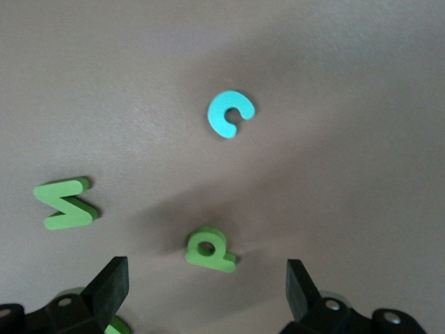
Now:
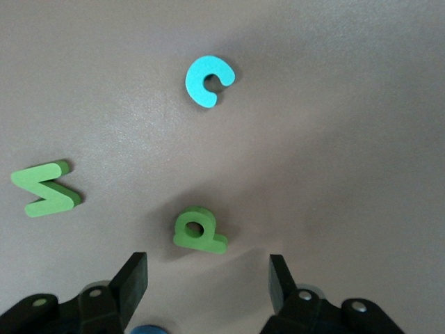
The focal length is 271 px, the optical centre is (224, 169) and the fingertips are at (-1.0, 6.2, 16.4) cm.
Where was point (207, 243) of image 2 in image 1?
[217, 261]
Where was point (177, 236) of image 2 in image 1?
[189, 254]
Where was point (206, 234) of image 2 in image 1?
[217, 254]
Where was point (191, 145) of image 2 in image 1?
[208, 170]
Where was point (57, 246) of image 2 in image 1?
[71, 257]
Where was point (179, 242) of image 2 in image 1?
[191, 260]
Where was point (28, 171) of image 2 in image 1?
[51, 186]
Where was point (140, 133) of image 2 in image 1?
[159, 156]
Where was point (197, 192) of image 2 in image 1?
[210, 213]
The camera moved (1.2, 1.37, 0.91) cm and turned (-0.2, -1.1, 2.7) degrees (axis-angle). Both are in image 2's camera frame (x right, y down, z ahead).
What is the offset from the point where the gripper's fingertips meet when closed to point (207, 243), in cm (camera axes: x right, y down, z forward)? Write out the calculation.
Same point in image 1: (217, 261)
Lens distortion: small
Without the rotation = (217, 261) rotated by (0.2, 1.1, -2.7) degrees = (227, 260)
Disparity in x = 227 - 207 = 20 px
Pixels from centre = 227 - 224 = 3 px
Depth = (focal length · move right - pixels from centre · move ahead) / disparity = (271 · 1.2 - 3 · 0.91) / 20 = (325.2 - 2.73) / 20 = 322.47 / 20 = 16.1 cm
Right of the camera = (x - centre x) · depth / focal length = (207 - 224) · 16.1 / 271 = -1.0 cm
Down from the camera = (y - centre y) · depth / focal length = (243 - 169) · 16.1 / 271 = 4.4 cm
From the fingertips = (right, down, depth) - fingertips = (-1.0, 4.4, 16.1) - (-1.0, 6.2, 16.4) = (0.0, -1.8, -0.3) cm
If I closed now, would that point be between the fingertips? no
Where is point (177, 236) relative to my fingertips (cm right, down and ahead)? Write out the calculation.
Same point in image 1: (189, 254)
Lens distortion: small
Without the rotation = (189, 254) rotated by (0.2, 1.1, -2.7) degrees = (198, 254)
Disparity in x = 198 - 177 = 21 px
Pixels from centre = 198 - 224 = -26 px
Depth = (focal length · move right - pixels from centre · move ahead) / disparity = (271 · 1.2 - (-26) · 0.91) / 21 = (325.2 - (-23.66)) / 21 = 348.86 / 21 = 16.6 cm
Right of the camera = (x - centre x) · depth / focal length = (177 - 224) · 16.6 / 271 = -2.9 cm
Down from the camera = (y - centre y) · depth / focal length = (236 - 169) · 16.6 / 271 = 4.1 cm
From the fingertips = (right, down, depth) - fingertips = (-2.9, 4.1, 16.6) - (-1.0, 6.2, 16.4) = (-1.9, -2.1, 0.2) cm
If I closed now, would that point be between the fingertips? no
